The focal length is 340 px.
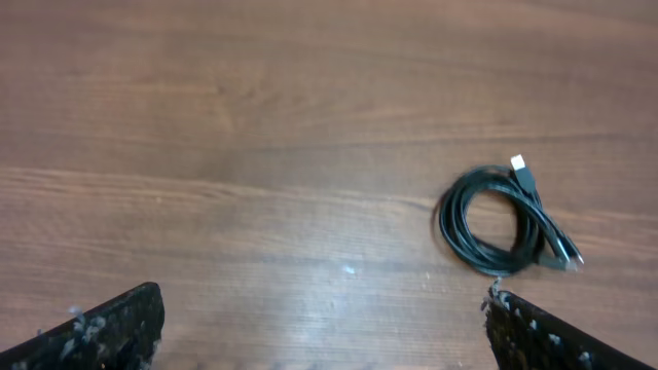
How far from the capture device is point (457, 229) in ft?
1.111

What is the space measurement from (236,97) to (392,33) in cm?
24.2

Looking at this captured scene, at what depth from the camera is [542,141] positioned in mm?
427

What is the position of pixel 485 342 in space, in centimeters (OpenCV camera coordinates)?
(14.7, 14.8, 31.2)

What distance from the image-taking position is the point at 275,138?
1.216 ft

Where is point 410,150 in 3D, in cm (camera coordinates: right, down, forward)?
(9.4, -4.1, 39.1)

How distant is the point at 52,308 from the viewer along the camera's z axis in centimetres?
27.1

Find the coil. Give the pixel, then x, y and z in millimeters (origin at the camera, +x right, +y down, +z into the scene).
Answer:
(540, 226), at (221, 43, 348)

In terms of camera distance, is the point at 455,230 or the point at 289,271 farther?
the point at 455,230

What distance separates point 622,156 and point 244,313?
50.7 cm

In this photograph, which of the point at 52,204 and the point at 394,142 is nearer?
the point at 52,204

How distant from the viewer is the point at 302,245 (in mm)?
325

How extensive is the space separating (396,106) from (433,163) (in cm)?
8.7

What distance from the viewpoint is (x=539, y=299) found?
0.337 meters

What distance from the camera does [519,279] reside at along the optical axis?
1.128ft

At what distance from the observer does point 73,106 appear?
0.351m

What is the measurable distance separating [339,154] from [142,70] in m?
0.249
